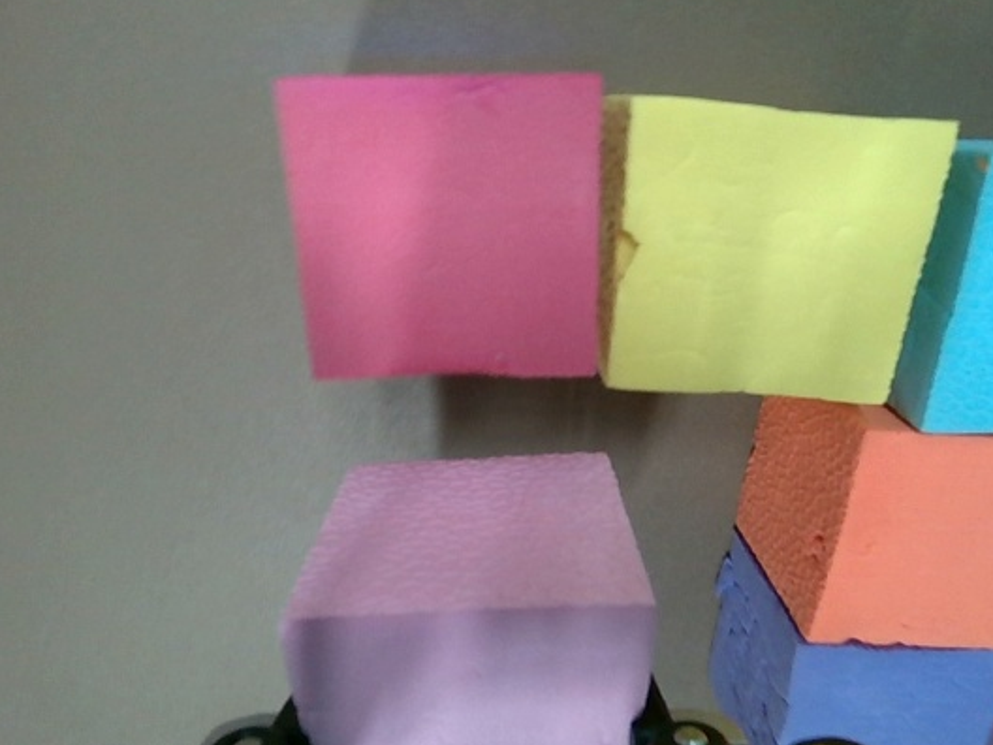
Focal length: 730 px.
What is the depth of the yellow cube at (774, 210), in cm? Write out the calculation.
Real span ≈ 5.6 cm
Opposite edges: (762, 394), (782, 109)
Span in the image = sqrt((782 - 762)^2 + (394 - 109)^2) = 286 px
Depth = focal length * real span / span in the image = 730 * 5.6 / 286 = 14.3 cm
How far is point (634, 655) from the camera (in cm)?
11.7
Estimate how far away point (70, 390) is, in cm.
21.3
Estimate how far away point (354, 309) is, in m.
0.143
